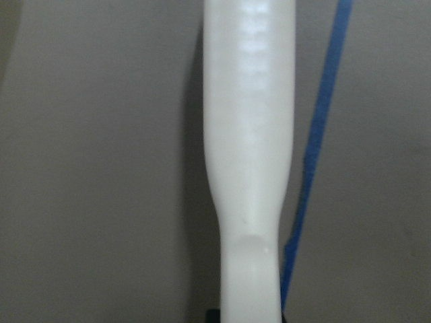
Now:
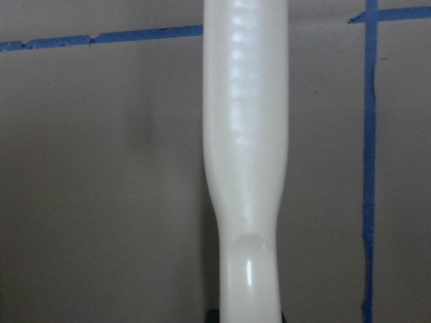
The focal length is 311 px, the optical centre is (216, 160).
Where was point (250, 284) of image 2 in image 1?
moved
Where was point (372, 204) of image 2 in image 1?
[324, 122]
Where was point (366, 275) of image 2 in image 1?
[295, 209]
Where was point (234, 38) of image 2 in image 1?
moved
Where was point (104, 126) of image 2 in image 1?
out of view
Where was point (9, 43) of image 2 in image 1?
out of view
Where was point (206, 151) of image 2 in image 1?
moved
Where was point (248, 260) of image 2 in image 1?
moved
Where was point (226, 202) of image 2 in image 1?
moved
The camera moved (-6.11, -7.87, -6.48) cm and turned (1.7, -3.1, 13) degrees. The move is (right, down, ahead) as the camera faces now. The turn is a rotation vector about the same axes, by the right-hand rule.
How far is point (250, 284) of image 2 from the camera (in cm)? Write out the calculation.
In image 1: it moved, so can't triangulate
Depth ≈ 11.8 cm
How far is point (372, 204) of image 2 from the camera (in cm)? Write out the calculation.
In image 1: (324, 122)
Lens distortion: small
With the camera's turn undone = (324, 122) rotated by (-1.7, 3.1, -13) degrees = (332, 105)
Parallax in y = 105 - 204 = -99 px
Pixels from centre = 105 - 160 = -55 px
Depth = (focal length × move down - pixels from centre × move ahead) / parallax = (311 × (-7.87) - (-55) × (-6.48)) / (-99) = (-2447.57 - 356.4) / (-99) = -2803.97 / (-99) = 28.3 cm
